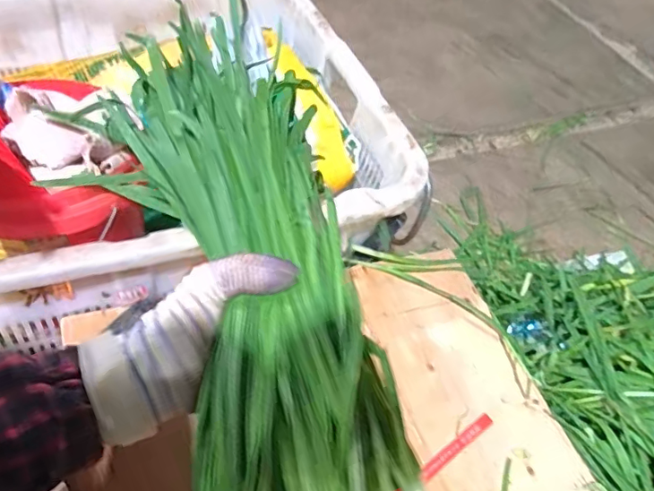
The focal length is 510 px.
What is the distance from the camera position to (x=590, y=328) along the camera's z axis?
0.595m

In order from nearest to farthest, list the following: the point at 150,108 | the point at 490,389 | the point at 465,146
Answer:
the point at 150,108 < the point at 490,389 < the point at 465,146

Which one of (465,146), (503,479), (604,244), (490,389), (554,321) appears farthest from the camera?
(465,146)

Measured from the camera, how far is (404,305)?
58.3 centimetres

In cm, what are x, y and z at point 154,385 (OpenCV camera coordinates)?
(-10.3, 8.4, 28.7)

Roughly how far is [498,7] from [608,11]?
0.419m

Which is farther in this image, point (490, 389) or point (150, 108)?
point (490, 389)

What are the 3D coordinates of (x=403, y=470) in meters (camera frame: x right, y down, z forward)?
(0.041, 0.124, 0.280)

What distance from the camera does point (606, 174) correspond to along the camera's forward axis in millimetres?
1197

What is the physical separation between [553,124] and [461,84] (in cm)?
22.7

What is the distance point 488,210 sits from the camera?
107.5 cm

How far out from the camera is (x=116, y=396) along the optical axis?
10.76 inches

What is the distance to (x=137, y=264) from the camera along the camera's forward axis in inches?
17.31

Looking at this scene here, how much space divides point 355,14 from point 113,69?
37.09 inches

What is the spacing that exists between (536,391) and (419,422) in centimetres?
12.8

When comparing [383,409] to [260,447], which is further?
[383,409]

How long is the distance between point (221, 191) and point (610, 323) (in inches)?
18.51

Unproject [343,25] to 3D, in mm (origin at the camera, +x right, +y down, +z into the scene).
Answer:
(32, -591, 1478)

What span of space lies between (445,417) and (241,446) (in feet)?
0.988

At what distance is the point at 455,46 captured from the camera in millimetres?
1432

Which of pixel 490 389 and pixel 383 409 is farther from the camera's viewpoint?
pixel 490 389

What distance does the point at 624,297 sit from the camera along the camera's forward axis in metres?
0.619

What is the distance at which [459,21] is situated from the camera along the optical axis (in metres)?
1.507
